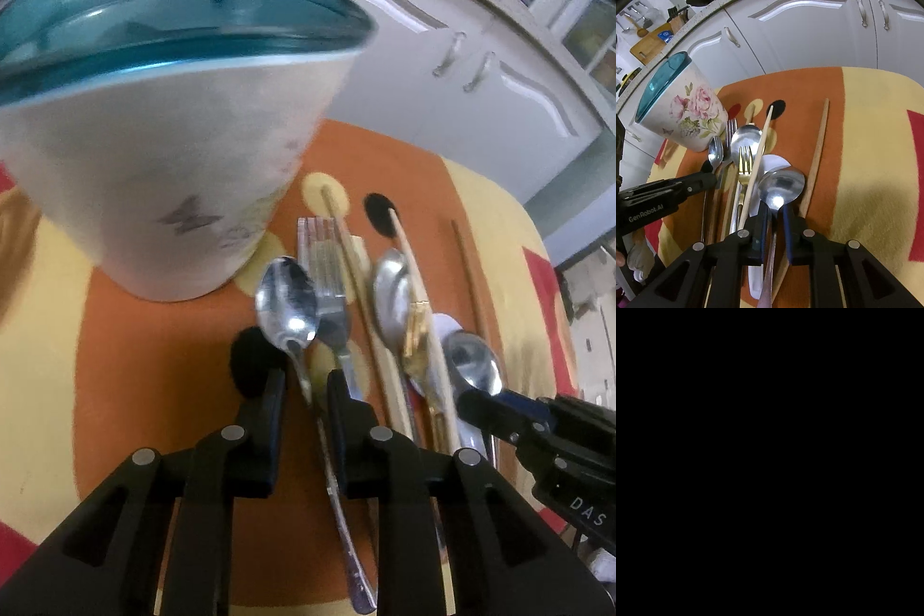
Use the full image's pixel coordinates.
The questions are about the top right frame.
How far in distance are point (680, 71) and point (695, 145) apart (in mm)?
112

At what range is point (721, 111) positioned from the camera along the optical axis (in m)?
0.207

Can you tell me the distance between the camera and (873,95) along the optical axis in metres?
0.140

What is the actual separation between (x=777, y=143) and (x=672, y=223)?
201 millimetres

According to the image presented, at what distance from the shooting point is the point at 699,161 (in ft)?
0.685

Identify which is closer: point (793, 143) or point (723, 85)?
point (793, 143)

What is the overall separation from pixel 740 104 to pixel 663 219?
24.5cm

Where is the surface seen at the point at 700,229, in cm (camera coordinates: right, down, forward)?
(-8.6, 9.0, 14.8)

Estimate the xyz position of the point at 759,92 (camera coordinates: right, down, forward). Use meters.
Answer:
(-0.018, -0.104, 0.231)

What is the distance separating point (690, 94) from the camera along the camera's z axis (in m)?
0.149

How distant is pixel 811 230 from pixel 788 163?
7.2cm

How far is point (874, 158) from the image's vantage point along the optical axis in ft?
0.357

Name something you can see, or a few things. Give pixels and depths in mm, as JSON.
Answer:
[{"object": "large spoon", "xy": [781, 184], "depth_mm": 123}]

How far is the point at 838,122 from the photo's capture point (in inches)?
5.63

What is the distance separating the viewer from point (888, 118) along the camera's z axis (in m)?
0.119

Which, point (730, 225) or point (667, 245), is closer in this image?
point (730, 225)

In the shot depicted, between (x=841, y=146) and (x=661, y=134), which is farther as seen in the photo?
(x=661, y=134)

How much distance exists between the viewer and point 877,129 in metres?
0.120
